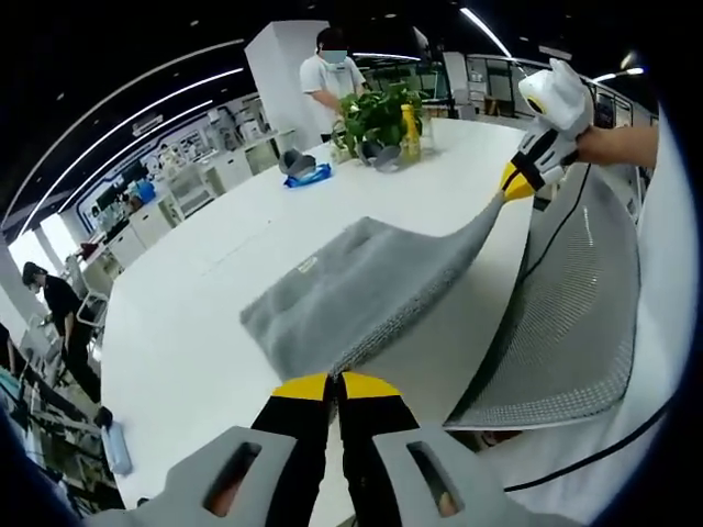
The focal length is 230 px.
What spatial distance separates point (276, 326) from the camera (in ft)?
1.125

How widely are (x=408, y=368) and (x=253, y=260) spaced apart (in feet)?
1.298

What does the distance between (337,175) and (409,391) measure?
726mm

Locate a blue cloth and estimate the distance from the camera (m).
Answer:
[305,174], 0.762 m

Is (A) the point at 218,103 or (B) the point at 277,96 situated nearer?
(B) the point at 277,96

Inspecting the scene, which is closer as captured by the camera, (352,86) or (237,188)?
(237,188)

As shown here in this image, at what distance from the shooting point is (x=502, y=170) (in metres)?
0.593

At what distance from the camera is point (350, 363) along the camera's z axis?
114mm

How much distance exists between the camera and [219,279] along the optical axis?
0.475 metres

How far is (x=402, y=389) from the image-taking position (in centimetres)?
23.8

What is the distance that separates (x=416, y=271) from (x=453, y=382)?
18.8 centimetres

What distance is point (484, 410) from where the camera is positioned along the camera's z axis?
0.181m

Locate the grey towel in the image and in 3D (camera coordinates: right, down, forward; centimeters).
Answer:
(352,292), at (1.1, 3.9, 36.2)

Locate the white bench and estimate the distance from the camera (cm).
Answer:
(188,329), 37.6 cm

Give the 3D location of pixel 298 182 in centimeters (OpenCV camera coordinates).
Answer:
(-16.4, -30.0, 77.5)

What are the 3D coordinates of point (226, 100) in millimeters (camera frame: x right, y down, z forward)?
(-3167, -4495, 4445)

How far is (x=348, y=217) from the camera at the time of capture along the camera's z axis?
0.539 meters

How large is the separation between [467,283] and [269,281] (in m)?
0.349

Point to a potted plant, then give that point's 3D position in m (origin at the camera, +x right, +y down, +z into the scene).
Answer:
[379,111], at (0.117, -0.526, 0.650)

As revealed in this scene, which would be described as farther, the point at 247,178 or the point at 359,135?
the point at 247,178

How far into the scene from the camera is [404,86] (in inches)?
24.81
